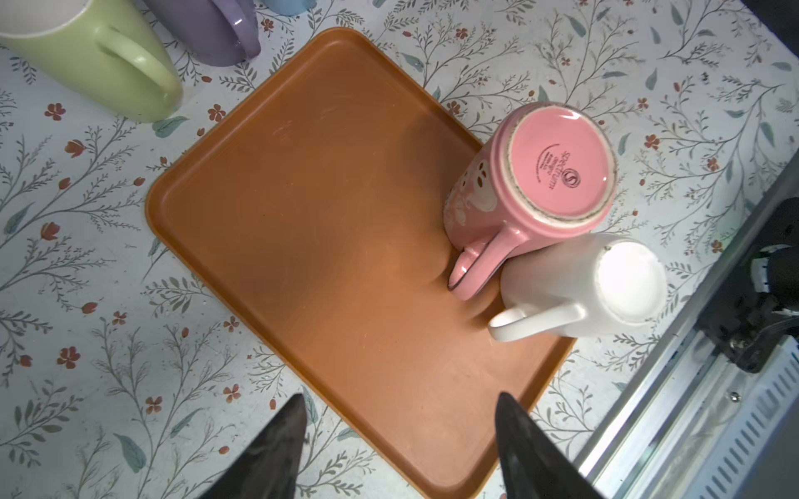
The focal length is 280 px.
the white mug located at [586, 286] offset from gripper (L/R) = Right 124mm.
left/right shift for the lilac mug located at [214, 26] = Left 155mm.
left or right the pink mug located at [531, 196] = Right.
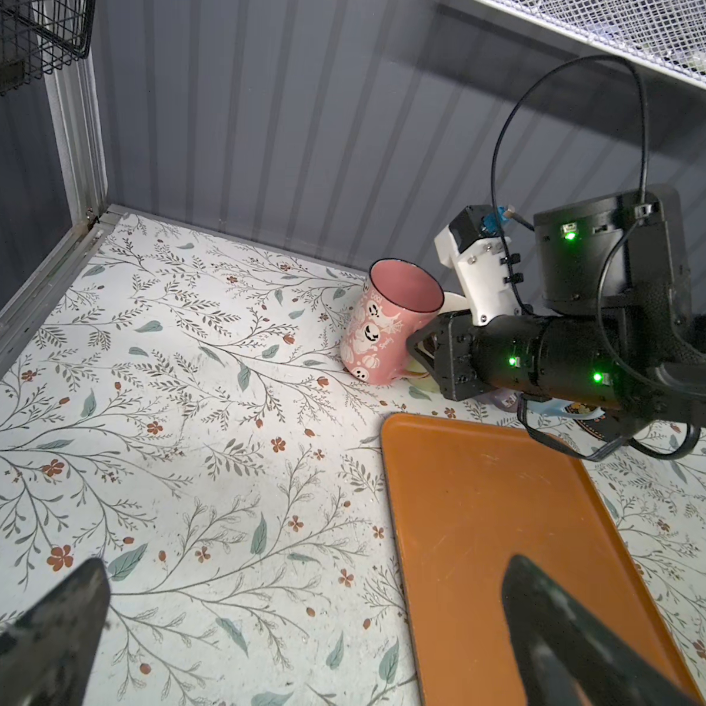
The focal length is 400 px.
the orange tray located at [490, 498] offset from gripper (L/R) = Right 210mm.
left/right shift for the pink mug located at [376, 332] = Right 83mm.
